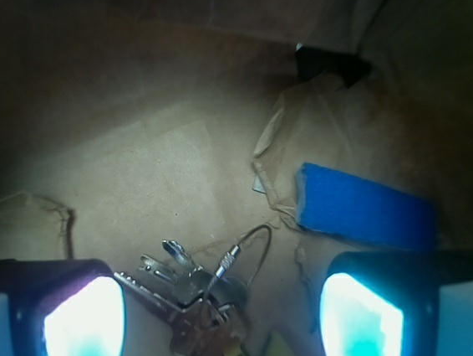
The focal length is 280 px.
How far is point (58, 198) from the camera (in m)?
0.128
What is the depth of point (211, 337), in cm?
12.6
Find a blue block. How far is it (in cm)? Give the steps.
Pixel: (348, 206)
Endpoints: (358, 240), (374, 182)
Size in the image = √((374 − 358)² + (240 − 182)²) = 60 px
True size ≈ 2.7 cm
Depth = focal length × true size ÷ size in the image = 280 × 2.7 ÷ 60 = 12.6 cm
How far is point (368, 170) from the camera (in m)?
0.142
